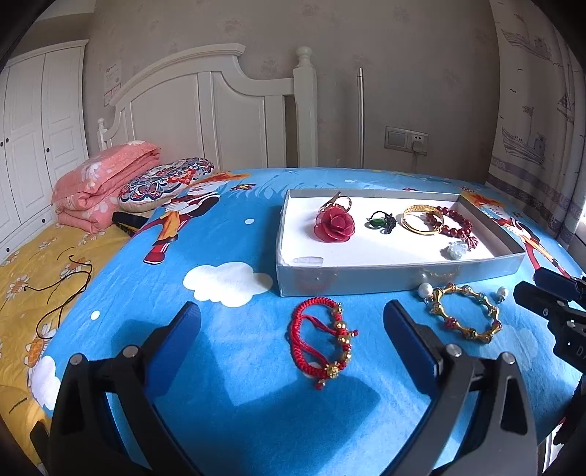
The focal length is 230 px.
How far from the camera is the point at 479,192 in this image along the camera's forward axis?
0.426m

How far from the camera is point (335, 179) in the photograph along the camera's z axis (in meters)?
0.443

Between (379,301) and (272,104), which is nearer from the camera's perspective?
(379,301)

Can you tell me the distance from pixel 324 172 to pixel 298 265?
1.169ft

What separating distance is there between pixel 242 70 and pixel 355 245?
91.6cm

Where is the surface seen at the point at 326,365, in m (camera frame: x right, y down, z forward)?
(0.022, 0.079, 0.128)

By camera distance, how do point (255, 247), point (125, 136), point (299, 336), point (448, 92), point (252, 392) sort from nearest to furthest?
point (252, 392) → point (299, 336) → point (255, 247) → point (448, 92) → point (125, 136)

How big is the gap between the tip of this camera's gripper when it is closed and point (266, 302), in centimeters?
5.6

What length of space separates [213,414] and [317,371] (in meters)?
0.071

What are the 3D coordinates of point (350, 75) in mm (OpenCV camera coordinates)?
(215, -611, 652)

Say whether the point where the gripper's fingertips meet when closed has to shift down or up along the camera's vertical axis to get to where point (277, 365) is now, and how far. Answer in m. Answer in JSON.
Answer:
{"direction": "down", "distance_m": 0.047}

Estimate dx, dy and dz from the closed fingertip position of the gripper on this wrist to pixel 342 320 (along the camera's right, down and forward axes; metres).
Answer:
(0.039, 0.025, 0.030)

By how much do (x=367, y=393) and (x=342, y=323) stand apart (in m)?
0.056

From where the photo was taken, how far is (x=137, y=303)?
0.175m

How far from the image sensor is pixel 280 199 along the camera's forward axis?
14.32 inches

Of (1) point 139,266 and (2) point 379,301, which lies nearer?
(2) point 379,301

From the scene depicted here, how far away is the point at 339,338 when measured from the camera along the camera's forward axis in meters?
0.140

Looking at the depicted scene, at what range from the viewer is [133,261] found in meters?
0.233

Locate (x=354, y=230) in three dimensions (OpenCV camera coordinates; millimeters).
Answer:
(72, -13, 254)

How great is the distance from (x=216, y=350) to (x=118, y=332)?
10.0 centimetres

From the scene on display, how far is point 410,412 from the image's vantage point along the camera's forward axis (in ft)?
0.303

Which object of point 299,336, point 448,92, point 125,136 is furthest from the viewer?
point 125,136

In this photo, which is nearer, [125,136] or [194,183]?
[194,183]

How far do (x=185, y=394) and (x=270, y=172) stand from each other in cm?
43.3

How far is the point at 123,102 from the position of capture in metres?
0.886

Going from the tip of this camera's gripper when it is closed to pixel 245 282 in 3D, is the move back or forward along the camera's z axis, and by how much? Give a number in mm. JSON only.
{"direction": "forward", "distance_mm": 71}

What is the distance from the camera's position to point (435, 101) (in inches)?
23.40
